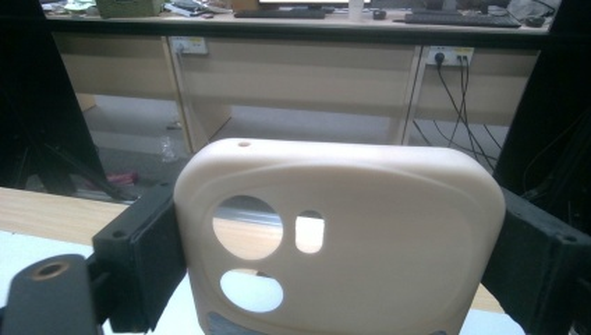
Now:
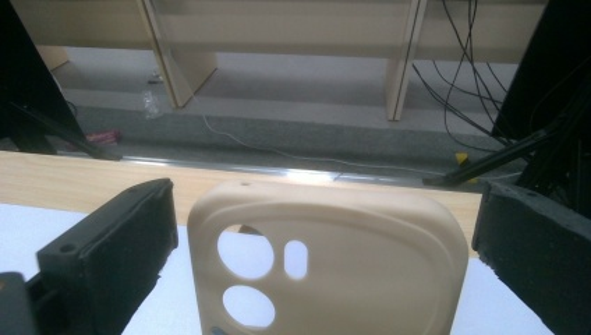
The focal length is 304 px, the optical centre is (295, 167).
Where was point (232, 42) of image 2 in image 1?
[247, 97]
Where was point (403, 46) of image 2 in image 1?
[404, 107]
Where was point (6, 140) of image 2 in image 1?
[34, 176]
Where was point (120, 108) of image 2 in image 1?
[139, 151]
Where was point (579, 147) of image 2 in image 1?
[568, 207]
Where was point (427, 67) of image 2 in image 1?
[427, 125]
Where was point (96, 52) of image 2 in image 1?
[122, 98]
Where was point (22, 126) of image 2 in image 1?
[52, 165]
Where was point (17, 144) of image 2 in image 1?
[44, 183]
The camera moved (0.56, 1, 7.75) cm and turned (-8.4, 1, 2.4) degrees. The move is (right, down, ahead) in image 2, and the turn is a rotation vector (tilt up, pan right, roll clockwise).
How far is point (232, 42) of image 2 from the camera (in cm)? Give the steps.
Same point in image 1: (247, 97)
Lens distortion: small
Without the rotation = (247, 97) rotated by (8.4, -1, -2.4) degrees = (235, 50)
Parallax in y = 50 - 42 = 8 px, too small to triangulate
Depth by eye ≈ 143.8 cm
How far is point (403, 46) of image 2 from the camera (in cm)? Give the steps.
Same point in image 1: (404, 107)
Lens distortion: small
Without the rotation = (404, 107) rotated by (8.4, -1, -2.4) degrees = (399, 55)
Parallax in y = 55 - 46 = 9 px, too small to triangulate
Depth by eye ≈ 130.8 cm
